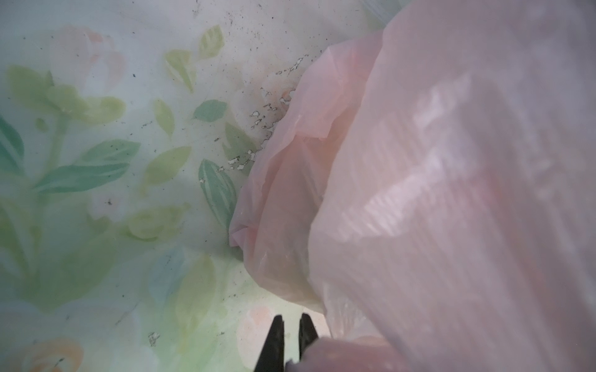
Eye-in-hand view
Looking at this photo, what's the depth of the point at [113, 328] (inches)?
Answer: Estimated at 5.1 in.
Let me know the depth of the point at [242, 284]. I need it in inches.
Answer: The depth is 6.4 in.
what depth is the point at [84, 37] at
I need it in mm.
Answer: I'd estimate 135 mm.
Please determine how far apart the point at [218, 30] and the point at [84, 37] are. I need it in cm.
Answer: They're about 8.8 cm apart.
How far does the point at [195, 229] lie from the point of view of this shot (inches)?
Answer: It's about 6.0 in away.
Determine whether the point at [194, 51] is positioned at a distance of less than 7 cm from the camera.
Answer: no
